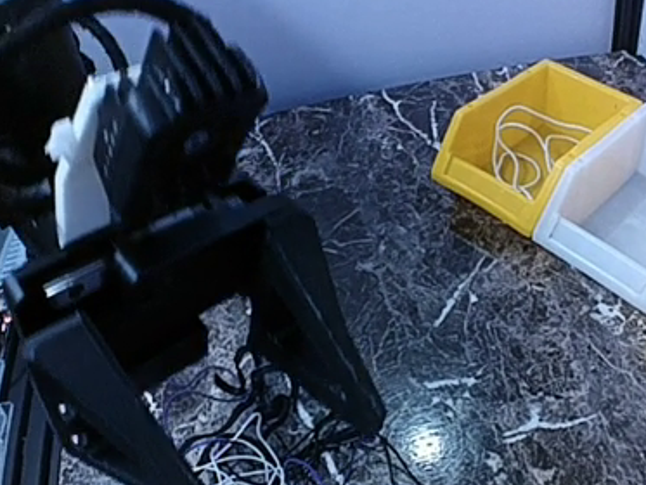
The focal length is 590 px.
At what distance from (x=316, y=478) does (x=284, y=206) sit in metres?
0.247

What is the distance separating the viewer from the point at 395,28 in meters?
0.723

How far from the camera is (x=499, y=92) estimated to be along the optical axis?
0.539 m

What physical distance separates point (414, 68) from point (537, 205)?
0.368m

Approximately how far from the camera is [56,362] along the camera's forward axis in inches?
6.17

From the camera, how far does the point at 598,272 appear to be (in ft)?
1.408

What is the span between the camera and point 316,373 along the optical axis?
21.0 centimetres

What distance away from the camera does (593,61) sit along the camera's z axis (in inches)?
27.75

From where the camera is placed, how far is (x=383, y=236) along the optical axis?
542mm

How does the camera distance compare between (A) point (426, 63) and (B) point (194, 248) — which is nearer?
(B) point (194, 248)

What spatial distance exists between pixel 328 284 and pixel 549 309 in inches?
12.19

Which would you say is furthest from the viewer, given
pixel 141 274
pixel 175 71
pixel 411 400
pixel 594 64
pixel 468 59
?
pixel 468 59

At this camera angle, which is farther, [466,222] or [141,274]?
[466,222]

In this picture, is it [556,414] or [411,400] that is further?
[411,400]

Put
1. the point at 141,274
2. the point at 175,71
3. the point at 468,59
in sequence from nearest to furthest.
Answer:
the point at 175,71 → the point at 141,274 → the point at 468,59

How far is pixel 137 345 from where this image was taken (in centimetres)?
21.0

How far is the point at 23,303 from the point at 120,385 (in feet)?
0.139

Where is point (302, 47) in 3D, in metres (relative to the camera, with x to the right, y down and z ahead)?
(-0.028, -0.246, 0.725)

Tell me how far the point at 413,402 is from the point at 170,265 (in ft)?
0.906

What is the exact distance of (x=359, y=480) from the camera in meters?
0.382

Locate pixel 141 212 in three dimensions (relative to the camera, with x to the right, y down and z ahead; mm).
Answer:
(-52, -9, 163)

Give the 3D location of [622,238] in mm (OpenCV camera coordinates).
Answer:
(266, -6, 482)

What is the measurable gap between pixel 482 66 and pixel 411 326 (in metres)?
0.466
